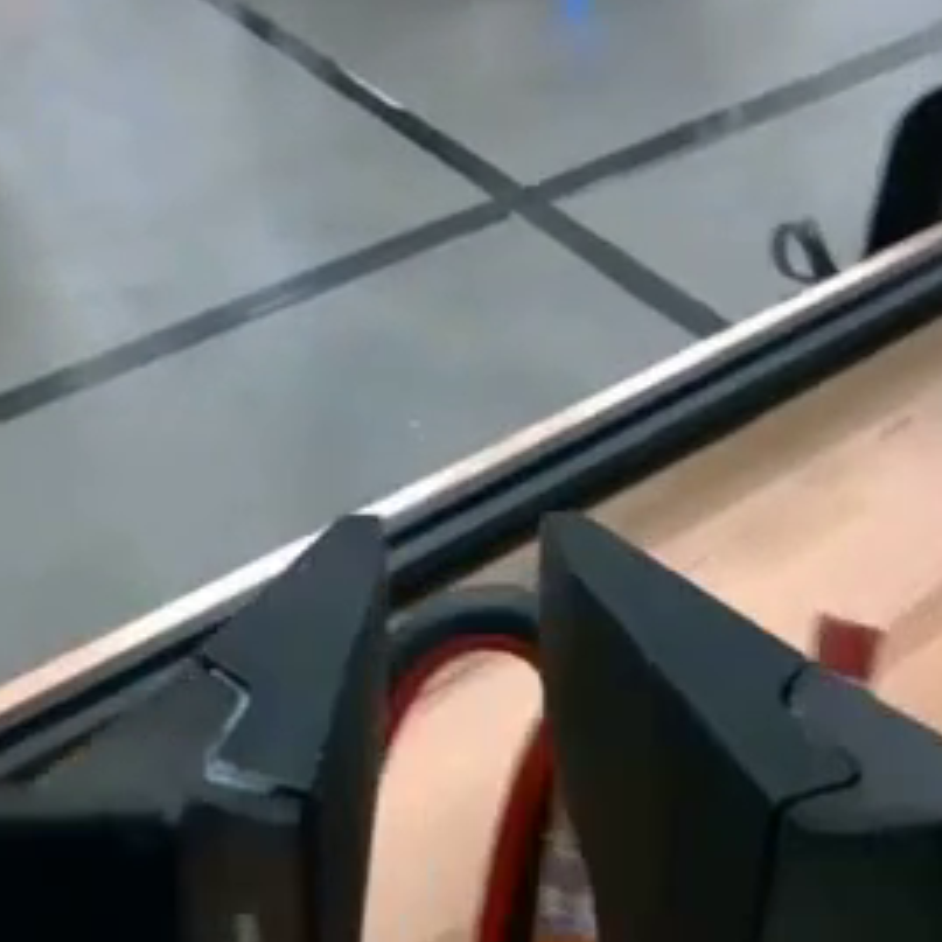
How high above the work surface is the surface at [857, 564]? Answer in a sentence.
Its height is 0.000 m.

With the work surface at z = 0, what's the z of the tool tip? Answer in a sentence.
I'd estimate 0.193 m.

